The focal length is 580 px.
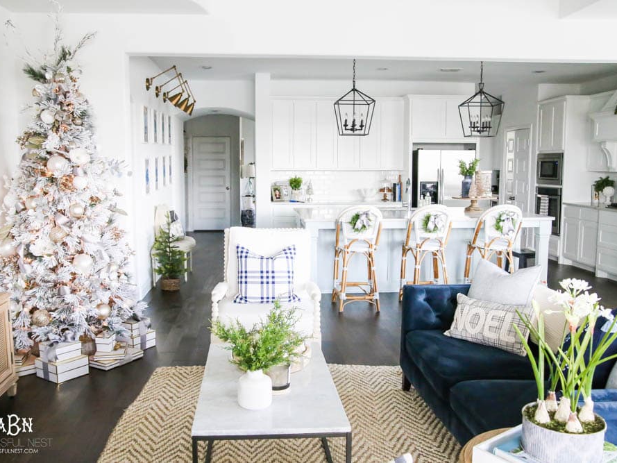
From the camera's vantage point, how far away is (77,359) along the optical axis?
3954mm

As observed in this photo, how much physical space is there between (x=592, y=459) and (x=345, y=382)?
2.26 m

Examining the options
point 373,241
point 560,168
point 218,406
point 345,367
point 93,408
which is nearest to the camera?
point 218,406

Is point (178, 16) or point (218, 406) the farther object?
point (178, 16)

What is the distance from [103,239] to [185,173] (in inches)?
323

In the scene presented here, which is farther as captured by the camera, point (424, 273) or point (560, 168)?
point (560, 168)

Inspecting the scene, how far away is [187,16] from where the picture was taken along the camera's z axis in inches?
189

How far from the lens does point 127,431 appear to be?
10.4 ft

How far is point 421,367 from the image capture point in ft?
10.7

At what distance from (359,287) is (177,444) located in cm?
364

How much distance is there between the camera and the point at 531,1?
5061 mm

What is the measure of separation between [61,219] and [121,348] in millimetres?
1067

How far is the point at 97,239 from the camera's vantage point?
13.5 ft

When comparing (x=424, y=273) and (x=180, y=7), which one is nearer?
(x=180, y=7)

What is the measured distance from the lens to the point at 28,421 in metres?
3.29

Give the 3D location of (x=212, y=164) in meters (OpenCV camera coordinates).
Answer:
(-2.05, -1.43, 12.24)

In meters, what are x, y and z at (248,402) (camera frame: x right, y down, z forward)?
(-0.26, 0.73, 2.47)

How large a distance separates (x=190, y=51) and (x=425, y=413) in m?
3.39

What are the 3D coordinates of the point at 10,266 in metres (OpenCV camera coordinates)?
(-2.08, 0.25, 3.98)

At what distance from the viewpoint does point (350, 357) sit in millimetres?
4388

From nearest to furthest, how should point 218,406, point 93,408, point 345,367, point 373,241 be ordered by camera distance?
point 218,406
point 93,408
point 345,367
point 373,241

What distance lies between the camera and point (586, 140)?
8.33 meters

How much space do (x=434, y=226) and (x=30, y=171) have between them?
3.66m
